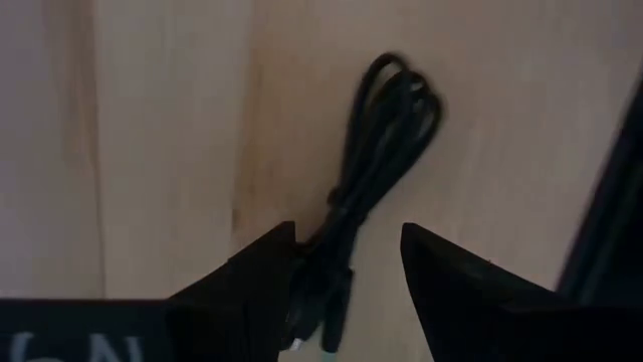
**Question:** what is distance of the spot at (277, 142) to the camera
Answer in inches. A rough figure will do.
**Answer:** 5 inches

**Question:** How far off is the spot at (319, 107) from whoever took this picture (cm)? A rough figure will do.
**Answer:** 12 centimetres

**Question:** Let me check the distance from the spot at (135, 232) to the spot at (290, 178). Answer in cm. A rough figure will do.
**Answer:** 6 centimetres

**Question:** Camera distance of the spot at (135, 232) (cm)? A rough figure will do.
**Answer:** 13 centimetres

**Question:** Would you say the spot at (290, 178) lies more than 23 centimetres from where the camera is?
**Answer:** No

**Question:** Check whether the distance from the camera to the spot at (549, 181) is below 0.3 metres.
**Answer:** Yes

